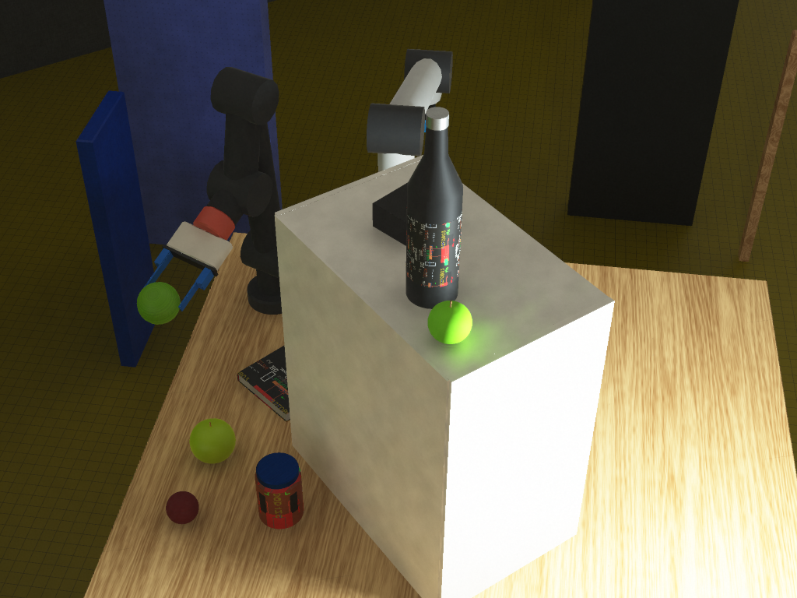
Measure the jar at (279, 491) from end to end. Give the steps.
Actual span ≈ 13.4 cm
Opposite edges: (275, 453), (283, 528)
Span in pixels = sqrt((283 - 275)^2 + (528 - 453)^2) = 75 px
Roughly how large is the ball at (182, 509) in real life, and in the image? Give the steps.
Actual span ≈ 5.4 cm
Opposite edges: (182, 491), (182, 523)
Span in pixels = 523 - 491 = 32 px
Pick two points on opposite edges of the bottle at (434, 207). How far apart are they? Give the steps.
Actual span ≈ 7.4 cm
Opposite edges: (407, 207), (462, 208)
Span in pixels = sqrt((462 - 407)^2 + (208 - 207)^2) = 55 px
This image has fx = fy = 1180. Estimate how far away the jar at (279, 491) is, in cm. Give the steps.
Distance = focal length * actual span / span in pixels = 1180 * 13.4 / 75 = 210.8 cm
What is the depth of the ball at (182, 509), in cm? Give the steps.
Distance = focal length * actual span / span in pixels = 1180 * 5.4 / 32 = 199.1 cm
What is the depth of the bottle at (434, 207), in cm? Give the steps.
Distance = focal length * actual span / span in pixels = 1180 * 7.4 / 55 = 158.8 cm
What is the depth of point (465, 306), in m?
1.69
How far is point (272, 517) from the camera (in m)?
2.02
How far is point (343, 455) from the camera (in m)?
2.00
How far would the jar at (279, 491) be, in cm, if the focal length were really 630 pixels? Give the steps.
Distance = focal length * actual span / span in pixels = 630 * 13.4 / 75 = 112.6 cm
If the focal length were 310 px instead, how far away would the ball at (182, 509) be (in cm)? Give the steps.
Distance = focal length * actual span / span in pixels = 310 * 5.4 / 32 = 52.3 cm
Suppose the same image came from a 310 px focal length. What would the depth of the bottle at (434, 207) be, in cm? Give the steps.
Distance = focal length * actual span / span in pixels = 310 * 7.4 / 55 = 41.7 cm
